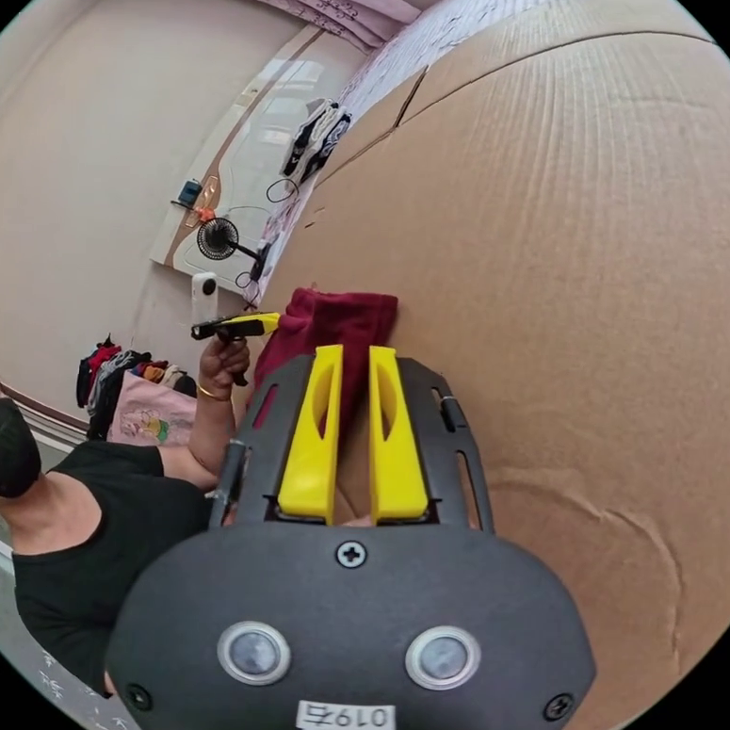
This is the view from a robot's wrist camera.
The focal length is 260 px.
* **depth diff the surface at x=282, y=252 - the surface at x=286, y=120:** -334mm
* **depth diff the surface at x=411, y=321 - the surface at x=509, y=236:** 70mm
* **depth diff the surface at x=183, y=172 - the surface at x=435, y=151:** 985mm
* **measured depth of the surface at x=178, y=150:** 1210mm
